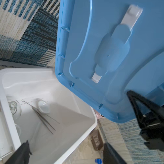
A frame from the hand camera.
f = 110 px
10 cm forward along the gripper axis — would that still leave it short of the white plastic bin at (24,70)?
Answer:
Yes
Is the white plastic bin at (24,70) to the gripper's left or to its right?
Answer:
Left
